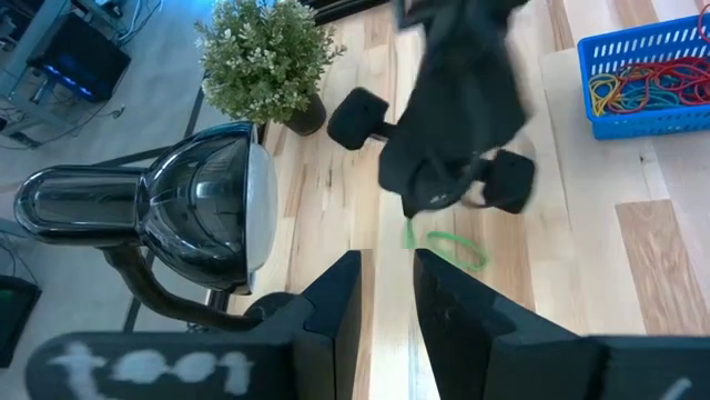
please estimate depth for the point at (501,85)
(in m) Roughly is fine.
0.20 m
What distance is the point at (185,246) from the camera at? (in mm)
241 mm
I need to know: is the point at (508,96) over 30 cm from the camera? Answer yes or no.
no
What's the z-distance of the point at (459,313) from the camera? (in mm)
70 mm
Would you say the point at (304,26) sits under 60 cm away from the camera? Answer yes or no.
yes
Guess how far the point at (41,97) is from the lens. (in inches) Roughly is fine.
126 in
